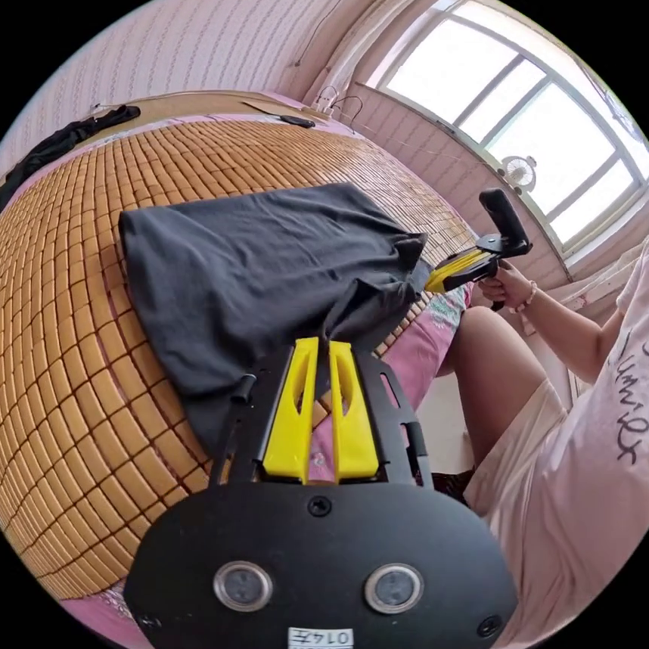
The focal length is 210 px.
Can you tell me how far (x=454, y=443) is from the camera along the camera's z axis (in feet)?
3.341

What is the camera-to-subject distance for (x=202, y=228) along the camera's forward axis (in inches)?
10.51

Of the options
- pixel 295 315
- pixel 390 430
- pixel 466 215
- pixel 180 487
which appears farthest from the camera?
pixel 466 215

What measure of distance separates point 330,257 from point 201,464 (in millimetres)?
333

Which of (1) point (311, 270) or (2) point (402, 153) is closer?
(1) point (311, 270)

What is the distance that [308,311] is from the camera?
27.4 cm

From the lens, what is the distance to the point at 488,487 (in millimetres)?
245

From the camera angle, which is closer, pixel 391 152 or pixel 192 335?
pixel 192 335

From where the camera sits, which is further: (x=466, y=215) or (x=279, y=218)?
(x=466, y=215)

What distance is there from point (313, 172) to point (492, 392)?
0.700 m

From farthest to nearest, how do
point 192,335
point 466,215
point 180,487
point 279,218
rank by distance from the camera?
point 466,215 → point 279,218 → point 192,335 → point 180,487

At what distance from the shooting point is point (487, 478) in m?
0.259

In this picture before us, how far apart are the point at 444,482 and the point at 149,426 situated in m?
0.581

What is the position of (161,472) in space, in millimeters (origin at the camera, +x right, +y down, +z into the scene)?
(-150, 131, 129)

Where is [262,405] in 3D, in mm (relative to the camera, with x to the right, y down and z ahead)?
(-25, 31, 78)

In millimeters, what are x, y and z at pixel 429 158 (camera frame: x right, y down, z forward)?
(899, -1468, 1405)

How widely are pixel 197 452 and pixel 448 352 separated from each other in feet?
1.923

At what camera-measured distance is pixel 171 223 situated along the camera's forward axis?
0.769ft

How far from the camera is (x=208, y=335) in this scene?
8.04 inches

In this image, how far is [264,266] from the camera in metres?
0.281

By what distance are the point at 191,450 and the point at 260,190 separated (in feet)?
1.460

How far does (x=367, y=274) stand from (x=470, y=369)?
0.343m

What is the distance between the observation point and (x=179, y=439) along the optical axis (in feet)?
0.507
